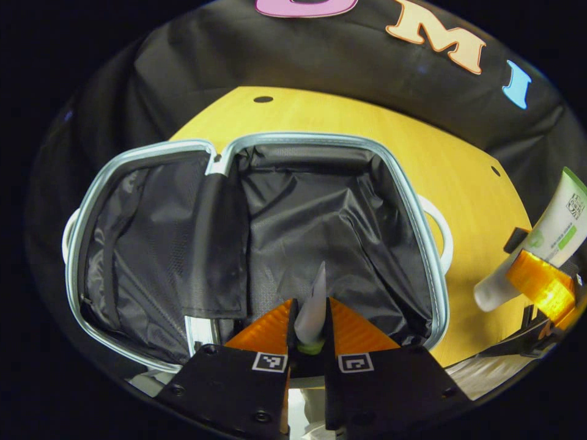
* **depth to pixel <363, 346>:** 0.07 meters.
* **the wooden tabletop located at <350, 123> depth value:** 0.41 meters.
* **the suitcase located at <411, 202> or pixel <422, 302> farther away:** The suitcase located at <411, 202>.
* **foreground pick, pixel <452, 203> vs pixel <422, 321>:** Pixel <422, 321>.
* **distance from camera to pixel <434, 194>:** 0.31 meters.
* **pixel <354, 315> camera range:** 0.11 meters.
